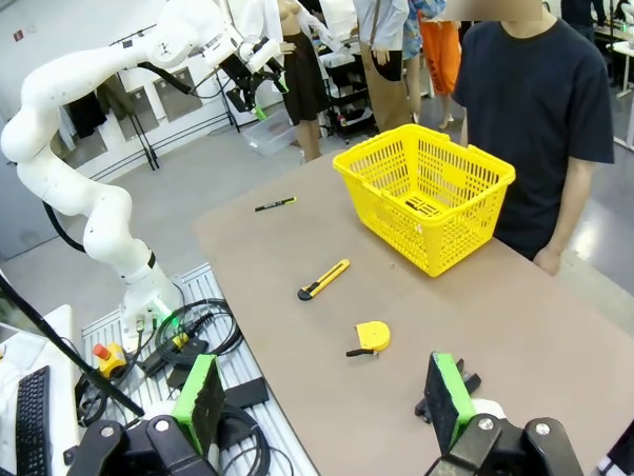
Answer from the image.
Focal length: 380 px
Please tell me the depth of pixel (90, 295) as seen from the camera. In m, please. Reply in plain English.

Depth: 2.472 m.

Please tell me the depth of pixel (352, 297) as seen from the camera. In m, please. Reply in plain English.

Depth: 0.826 m.

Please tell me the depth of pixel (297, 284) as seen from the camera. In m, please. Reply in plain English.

Depth: 0.914 m.

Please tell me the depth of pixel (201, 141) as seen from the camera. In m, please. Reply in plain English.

Depth: 4.457 m.

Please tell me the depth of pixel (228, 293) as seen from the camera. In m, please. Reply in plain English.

Depth: 0.973 m.

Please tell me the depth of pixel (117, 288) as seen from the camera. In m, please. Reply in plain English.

Depth: 2.463 m.

